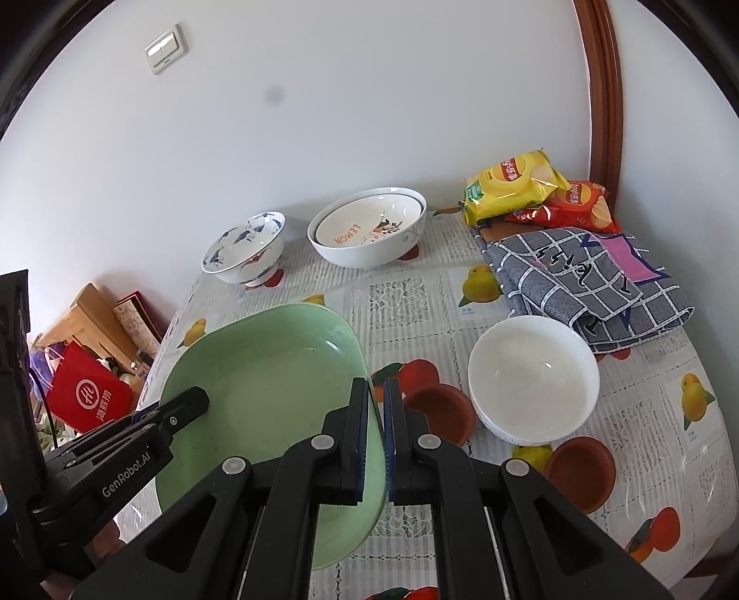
Is the point at column 398, row 493 at less than 50 millimetres from the camera? Return JSON. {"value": false}
Is the point at column 315, row 469 at less than 40 millimetres from the camera? Return JSON. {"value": false}
Is the point at column 574, row 362 at less than 100 millimetres from the camera? Return JSON. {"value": false}
Is the point at column 440, row 215 at less than 730 millimetres from the camera? Return JSON. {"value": true}
